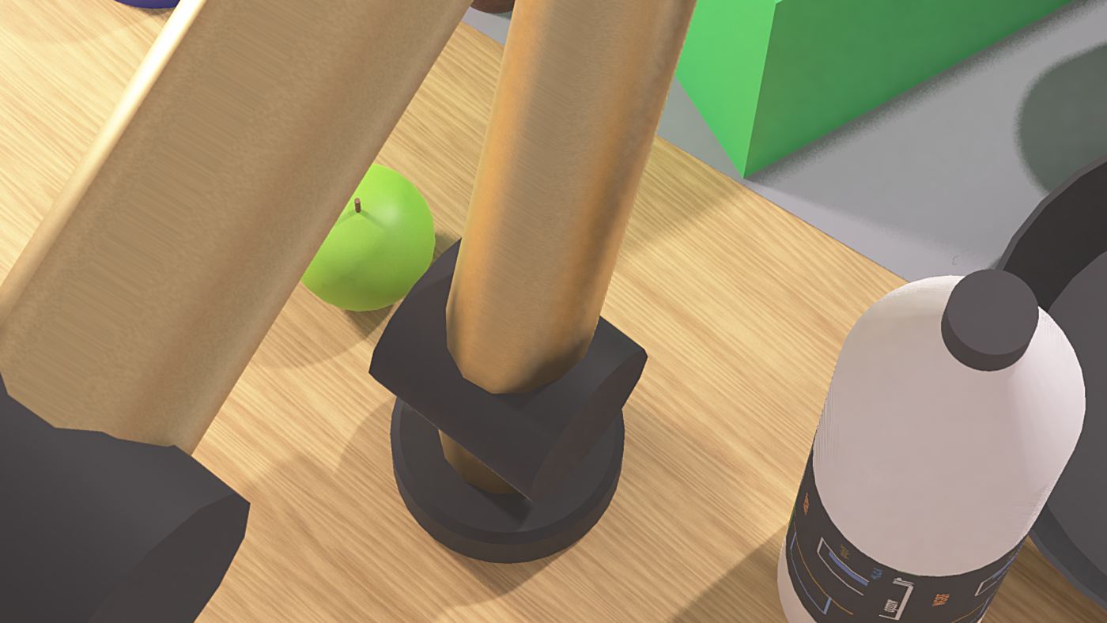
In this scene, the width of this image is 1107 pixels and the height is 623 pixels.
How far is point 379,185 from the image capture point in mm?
1311

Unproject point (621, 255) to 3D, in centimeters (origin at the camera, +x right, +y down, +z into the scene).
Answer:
(3.0, -2.4, 136.1)

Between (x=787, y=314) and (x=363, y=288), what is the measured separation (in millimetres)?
186

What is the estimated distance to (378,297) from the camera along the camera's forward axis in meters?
1.314

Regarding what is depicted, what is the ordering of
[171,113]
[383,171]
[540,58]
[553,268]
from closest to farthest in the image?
[171,113] → [540,58] → [553,268] → [383,171]

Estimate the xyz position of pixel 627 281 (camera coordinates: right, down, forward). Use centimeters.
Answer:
(3.2, -1.3, 135.6)

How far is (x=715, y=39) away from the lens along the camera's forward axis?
4.298 feet

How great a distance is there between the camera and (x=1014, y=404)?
1.049 metres

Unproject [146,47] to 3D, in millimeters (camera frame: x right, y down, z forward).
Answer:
(-181, -118, 1393)

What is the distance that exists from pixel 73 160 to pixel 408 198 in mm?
161

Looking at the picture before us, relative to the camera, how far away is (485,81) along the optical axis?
4.560 ft

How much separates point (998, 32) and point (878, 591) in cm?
31.9

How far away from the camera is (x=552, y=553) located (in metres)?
1.306

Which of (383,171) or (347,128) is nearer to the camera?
(347,128)

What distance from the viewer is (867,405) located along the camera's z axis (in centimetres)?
107.5

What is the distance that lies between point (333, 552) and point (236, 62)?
0.643m

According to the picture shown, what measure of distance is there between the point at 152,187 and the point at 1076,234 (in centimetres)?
73.1

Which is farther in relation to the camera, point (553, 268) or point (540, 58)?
point (553, 268)

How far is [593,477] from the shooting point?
1287 mm

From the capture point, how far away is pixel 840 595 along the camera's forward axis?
3.972ft

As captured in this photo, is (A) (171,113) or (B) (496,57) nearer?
(A) (171,113)

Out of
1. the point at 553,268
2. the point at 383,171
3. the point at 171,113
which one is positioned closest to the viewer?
the point at 171,113

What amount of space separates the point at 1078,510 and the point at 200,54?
2.328 feet
